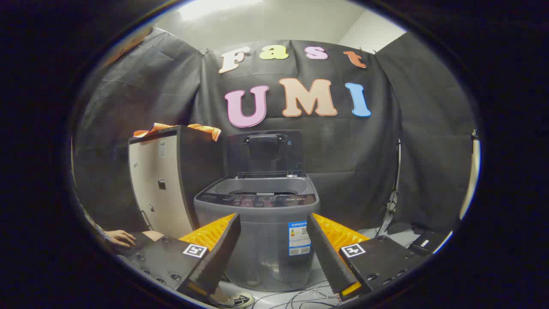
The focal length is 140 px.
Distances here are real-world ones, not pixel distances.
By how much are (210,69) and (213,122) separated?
58.3 cm

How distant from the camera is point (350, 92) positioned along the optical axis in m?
0.733

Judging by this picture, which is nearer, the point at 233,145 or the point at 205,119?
the point at 233,145

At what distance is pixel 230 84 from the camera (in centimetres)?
81.5

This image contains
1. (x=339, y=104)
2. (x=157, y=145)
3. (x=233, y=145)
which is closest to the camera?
(x=157, y=145)

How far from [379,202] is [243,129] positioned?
110.0cm

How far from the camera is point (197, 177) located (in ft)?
1.326

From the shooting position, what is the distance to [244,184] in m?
0.549

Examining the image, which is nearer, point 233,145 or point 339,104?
point 233,145

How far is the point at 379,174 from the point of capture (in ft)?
2.492

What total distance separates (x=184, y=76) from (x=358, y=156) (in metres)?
1.557

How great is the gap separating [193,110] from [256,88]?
52.8 centimetres

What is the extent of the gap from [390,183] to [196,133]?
116.8 centimetres

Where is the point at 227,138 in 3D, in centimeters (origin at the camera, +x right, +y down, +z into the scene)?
(-23.9, -11.5, 62.5)

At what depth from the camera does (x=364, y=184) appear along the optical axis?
2.542 ft

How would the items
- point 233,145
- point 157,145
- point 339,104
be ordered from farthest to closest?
point 339,104, point 233,145, point 157,145

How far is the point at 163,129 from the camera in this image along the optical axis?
309 millimetres

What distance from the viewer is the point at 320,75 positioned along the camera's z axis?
74.3 cm

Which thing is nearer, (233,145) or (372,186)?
(233,145)

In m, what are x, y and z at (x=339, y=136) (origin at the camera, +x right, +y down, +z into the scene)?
(0.365, -0.162, 0.768)

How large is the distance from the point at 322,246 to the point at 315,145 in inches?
29.51

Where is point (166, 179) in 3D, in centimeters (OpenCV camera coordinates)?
(-34.2, 6.8, 32.7)

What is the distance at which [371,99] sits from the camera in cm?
71.9
